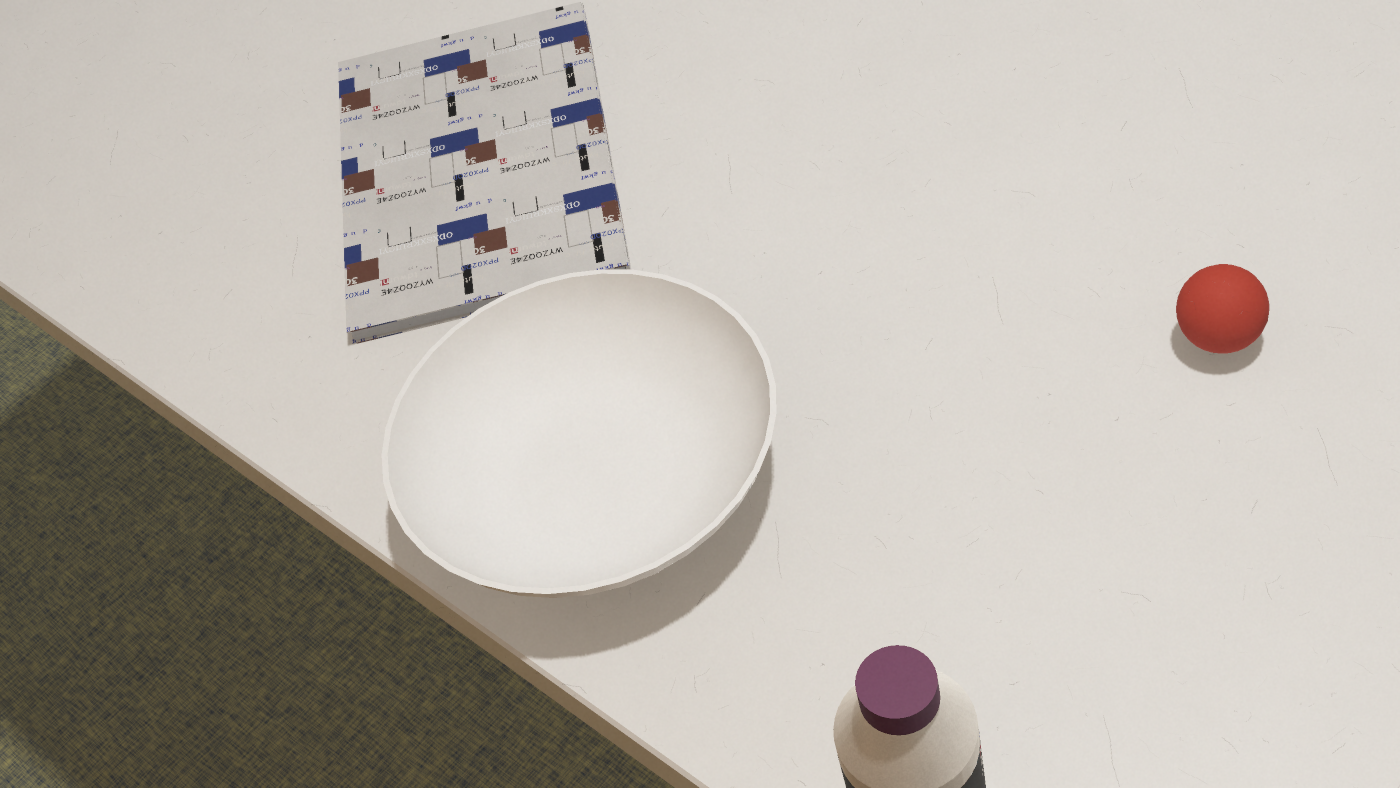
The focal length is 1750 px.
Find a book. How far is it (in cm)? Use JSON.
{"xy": [473, 171], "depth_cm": 100.8}
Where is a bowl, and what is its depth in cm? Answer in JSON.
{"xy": [579, 433], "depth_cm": 88.3}
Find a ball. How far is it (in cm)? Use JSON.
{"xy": [1222, 308], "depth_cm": 81.5}
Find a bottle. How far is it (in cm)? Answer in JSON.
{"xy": [907, 726], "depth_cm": 63.1}
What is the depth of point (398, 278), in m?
0.965
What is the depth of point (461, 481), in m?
0.866
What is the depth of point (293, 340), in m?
0.966
